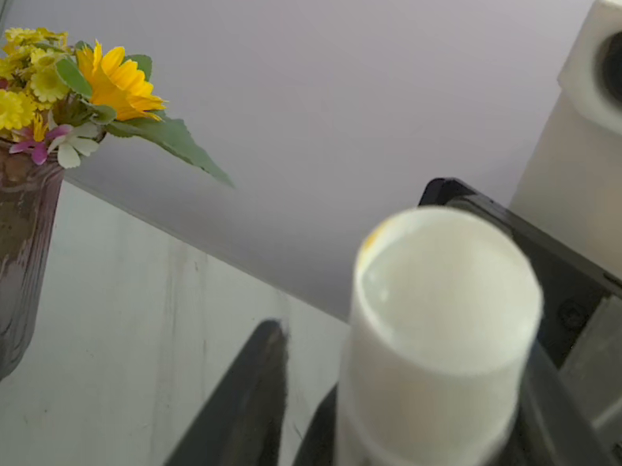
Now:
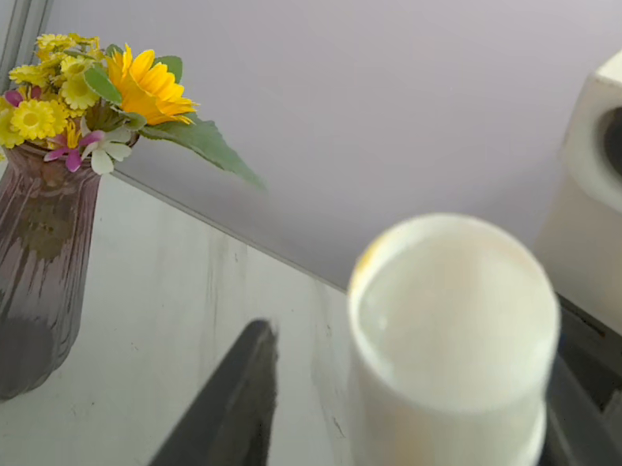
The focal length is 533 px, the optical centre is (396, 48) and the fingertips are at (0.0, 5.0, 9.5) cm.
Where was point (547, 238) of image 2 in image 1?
[533, 179]
